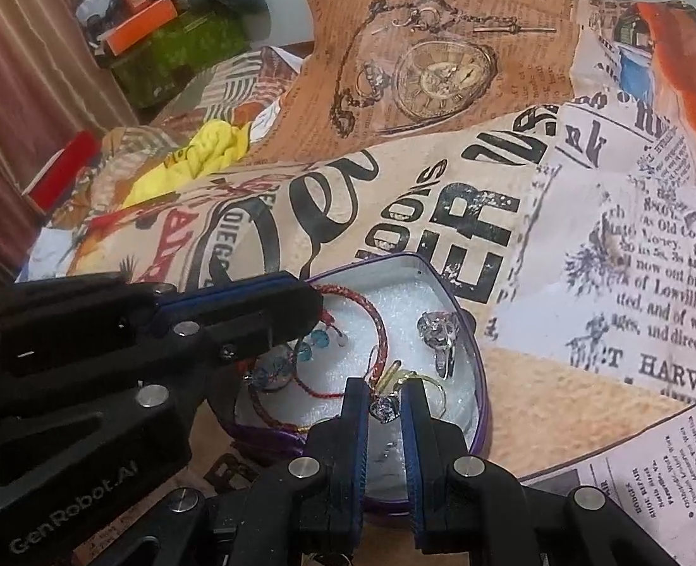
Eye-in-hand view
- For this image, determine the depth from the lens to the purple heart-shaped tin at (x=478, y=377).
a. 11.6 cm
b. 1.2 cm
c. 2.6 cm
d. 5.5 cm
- a.
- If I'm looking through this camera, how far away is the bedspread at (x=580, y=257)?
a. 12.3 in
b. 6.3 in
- b.
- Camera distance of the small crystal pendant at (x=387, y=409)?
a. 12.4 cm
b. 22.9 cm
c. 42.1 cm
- a.
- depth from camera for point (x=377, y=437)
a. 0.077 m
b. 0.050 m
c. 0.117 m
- c.
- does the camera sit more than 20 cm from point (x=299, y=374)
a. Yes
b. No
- b.
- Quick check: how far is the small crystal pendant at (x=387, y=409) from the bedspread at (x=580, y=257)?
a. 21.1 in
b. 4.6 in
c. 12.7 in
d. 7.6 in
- b.
